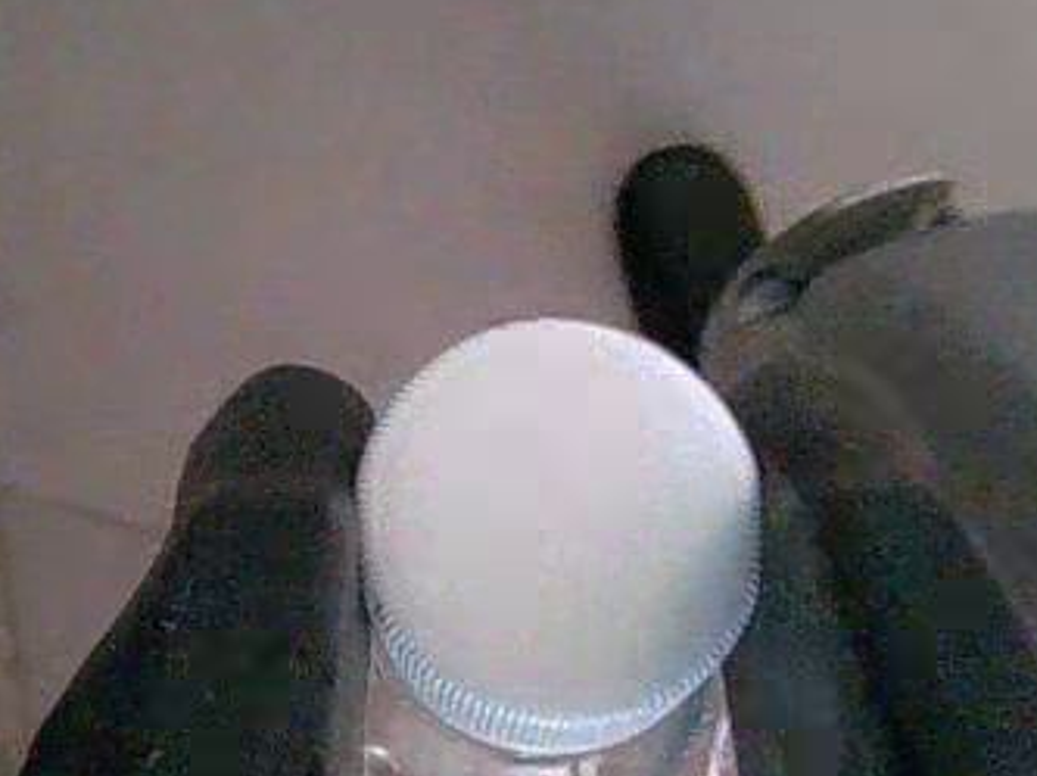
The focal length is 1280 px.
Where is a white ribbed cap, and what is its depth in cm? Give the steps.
Position in the image: (558, 481)
Endpoints: (558, 322), (558, 752)
Span in pixels = 752 − 322 = 430 px
True span ≈ 2.8 cm
Distance from the camera = focal length × true span / span in pixels = 1280 × 2.8 / 430 = 8.3 cm
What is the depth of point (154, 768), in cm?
6.0
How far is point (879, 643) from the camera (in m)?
0.067
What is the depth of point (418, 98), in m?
0.616
